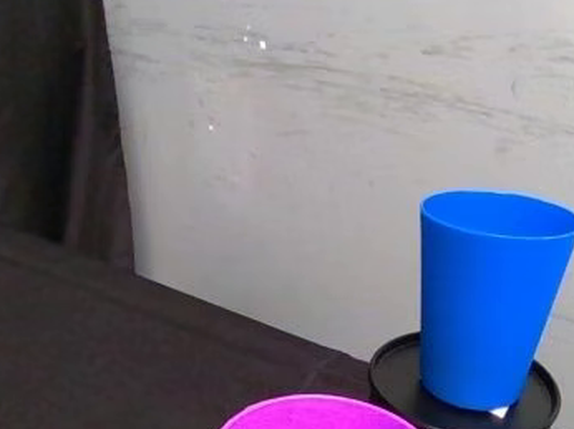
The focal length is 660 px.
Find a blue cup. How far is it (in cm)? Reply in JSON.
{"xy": [496, 249], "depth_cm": 24.1}
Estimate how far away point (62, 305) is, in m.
0.556
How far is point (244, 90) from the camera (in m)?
0.830
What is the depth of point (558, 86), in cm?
59.9
